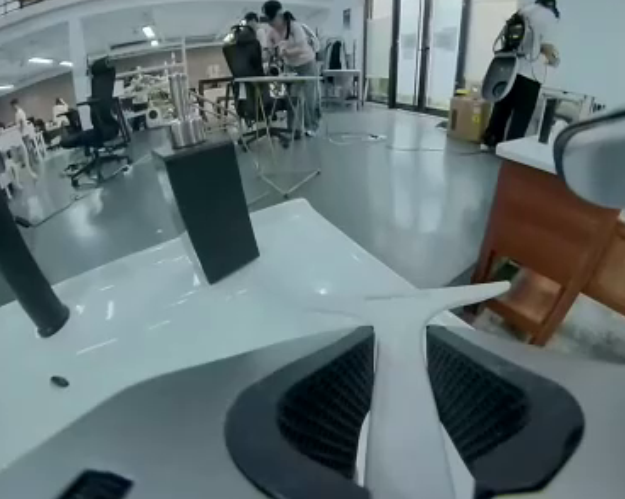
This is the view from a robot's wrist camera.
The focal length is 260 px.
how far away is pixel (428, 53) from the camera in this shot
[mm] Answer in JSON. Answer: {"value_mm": 2949}
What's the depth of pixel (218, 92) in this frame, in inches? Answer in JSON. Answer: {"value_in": 128.7}
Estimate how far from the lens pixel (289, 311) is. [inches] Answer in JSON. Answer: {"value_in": 9.0}
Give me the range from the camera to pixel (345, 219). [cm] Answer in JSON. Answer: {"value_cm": 132.9}
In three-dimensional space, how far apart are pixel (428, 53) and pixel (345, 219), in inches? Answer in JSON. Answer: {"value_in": 143.1}
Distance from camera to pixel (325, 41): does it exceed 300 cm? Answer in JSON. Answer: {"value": true}
